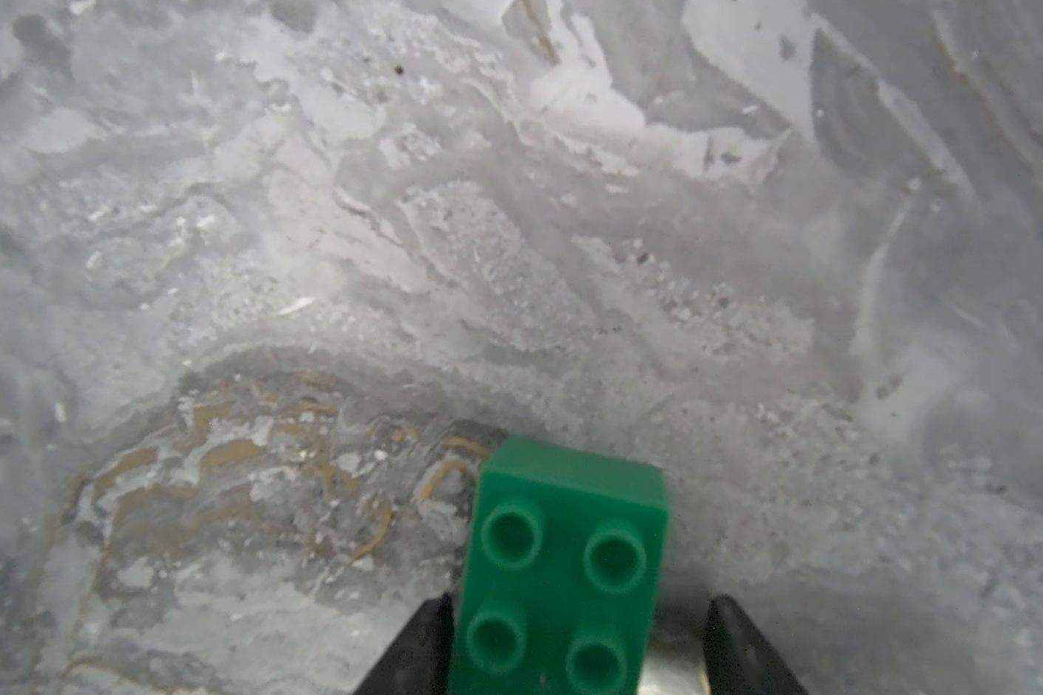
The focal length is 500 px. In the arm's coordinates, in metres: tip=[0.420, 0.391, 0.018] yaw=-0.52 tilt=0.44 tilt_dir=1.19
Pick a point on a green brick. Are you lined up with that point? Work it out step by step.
Green brick: at (562, 525)
Where the gripper would land: (584, 630)
Error right in the image ≈ -0.003 m
Error up in the image ≈ 0.025 m
Image right, in the arm's axes = (cos(yaw), sin(yaw)) = (cos(-0.52), sin(-0.52)) = (0.868, -0.497)
Image up, in the arm's axes = (-sin(yaw), cos(yaw)) = (0.497, 0.868)
Move = error right * image right + error up * image up = -0.003 * (0.868, -0.497) + 0.025 * (0.497, 0.868) = (0.010, 0.023) m
New position = tip + move = (0.420, 0.391) + (0.010, 0.023) = (0.430, 0.414) m
Length of the move = sqrt(0.010^2 + 0.023^2) = 0.025 m
Lined up (within 0.02 m)? 0.025 >= 0.02, so no
